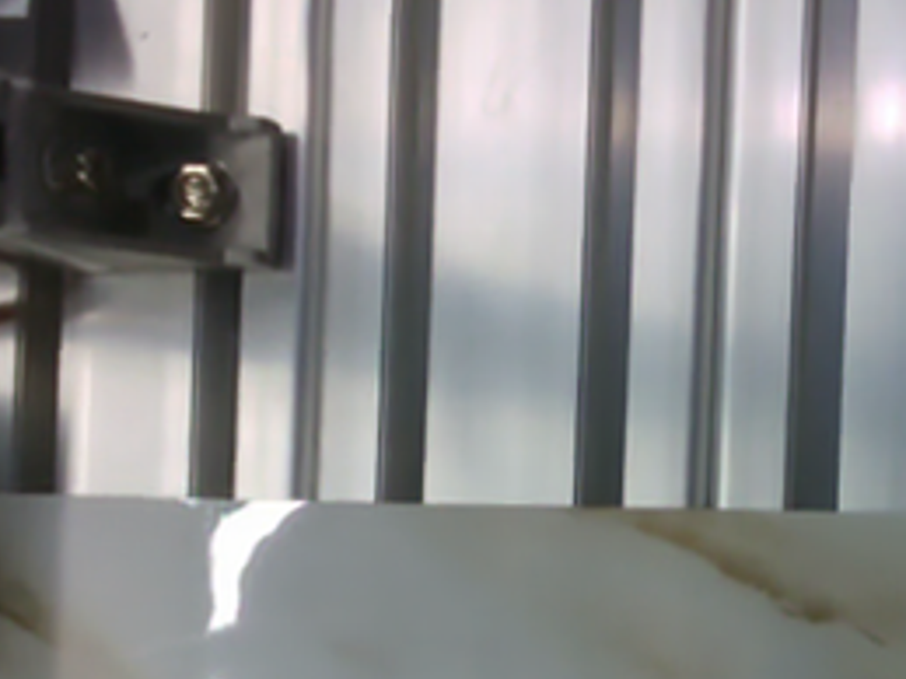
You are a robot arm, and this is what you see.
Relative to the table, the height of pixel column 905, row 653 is 0 centimeters.
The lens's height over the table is 28 centimeters.
